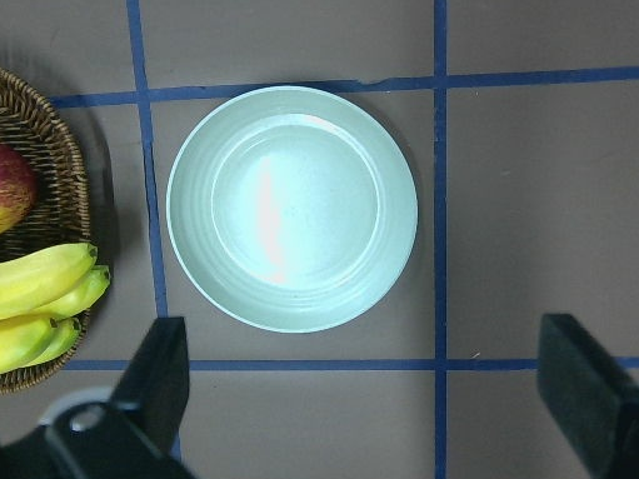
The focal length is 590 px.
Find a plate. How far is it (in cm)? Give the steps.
Position in the image: (291, 209)
Endpoints: (166, 208), (417, 208)
Size in pixels = 417 − 166 = 251 px
True size ≈ 19.6 cm
Depth = focal length × true size ÷ size in pixels = 590 × 19.6 ÷ 251 = 46.1 cm
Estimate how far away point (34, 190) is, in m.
0.463
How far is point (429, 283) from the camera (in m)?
0.485
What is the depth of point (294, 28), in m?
0.454
